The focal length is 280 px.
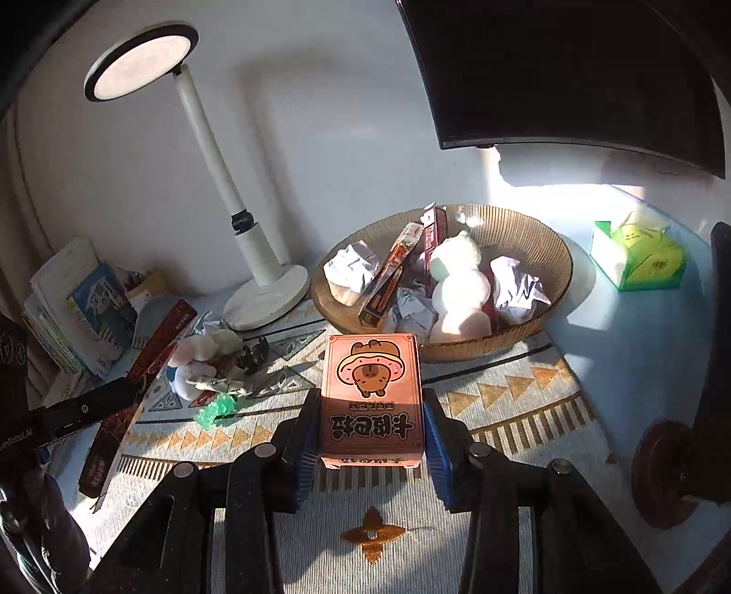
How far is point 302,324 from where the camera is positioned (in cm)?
36.3

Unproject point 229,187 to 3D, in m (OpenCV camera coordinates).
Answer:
(-0.209, -0.204, 0.348)

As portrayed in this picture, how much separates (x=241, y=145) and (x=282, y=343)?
0.337 m

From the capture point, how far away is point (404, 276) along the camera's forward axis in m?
0.290

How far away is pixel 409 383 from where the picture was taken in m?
0.114

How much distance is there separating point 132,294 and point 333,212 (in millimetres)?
447

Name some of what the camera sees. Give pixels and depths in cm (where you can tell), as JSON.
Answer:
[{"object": "pink card box", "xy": [371, 393], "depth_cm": 11.2}, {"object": "bowl", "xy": [487, 346], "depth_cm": 17.7}, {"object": "mat", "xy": [503, 393], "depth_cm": 21.0}, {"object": "white desk lamp", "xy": [256, 274], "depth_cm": 43.6}, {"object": "green tissue box", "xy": [640, 261]}, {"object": "red box", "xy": [151, 361], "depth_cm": 16.2}]

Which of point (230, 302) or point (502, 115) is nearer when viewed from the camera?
point (502, 115)

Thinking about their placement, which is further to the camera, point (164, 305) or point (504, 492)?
point (164, 305)

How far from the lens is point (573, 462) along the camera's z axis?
0.144 metres

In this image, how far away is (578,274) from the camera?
29.1cm

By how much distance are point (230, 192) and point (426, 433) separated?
0.418 m

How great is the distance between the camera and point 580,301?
256 mm

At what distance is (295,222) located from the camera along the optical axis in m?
0.461

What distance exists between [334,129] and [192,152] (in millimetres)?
257

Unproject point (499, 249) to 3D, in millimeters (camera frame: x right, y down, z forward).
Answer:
(168, -96, 326)

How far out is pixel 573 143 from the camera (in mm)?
263

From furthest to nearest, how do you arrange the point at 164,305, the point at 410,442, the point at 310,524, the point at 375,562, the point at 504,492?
the point at 164,305
the point at 310,524
the point at 375,562
the point at 410,442
the point at 504,492
